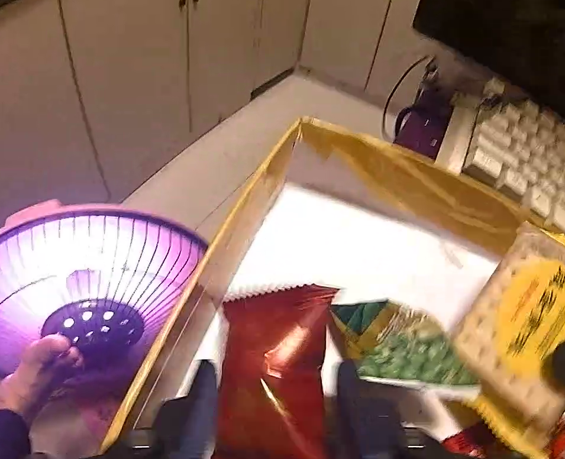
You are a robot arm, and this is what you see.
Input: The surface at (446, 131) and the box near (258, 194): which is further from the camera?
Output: surface at (446, 131)
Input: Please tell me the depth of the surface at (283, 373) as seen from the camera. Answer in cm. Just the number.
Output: 10.5
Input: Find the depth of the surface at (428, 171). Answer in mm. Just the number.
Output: 179
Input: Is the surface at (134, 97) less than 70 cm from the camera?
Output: no
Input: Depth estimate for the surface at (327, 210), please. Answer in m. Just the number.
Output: 0.194
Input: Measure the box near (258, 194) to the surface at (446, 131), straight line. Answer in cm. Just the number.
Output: 17.7
